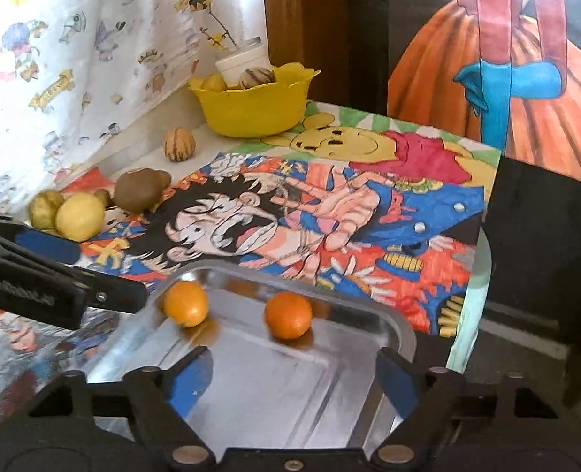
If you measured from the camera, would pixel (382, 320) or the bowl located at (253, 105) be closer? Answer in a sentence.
Comparing how far pixel (382, 320) and the bowl located at (253, 105) are from the camera, the nearer is pixel (382, 320).
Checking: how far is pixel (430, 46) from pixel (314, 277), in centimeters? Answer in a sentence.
The distance from pixel (430, 46) to pixel (314, 277) is 66 cm.
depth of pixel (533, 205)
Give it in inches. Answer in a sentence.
From where the picture was taken, pixel (533, 205) is about 28 in away.
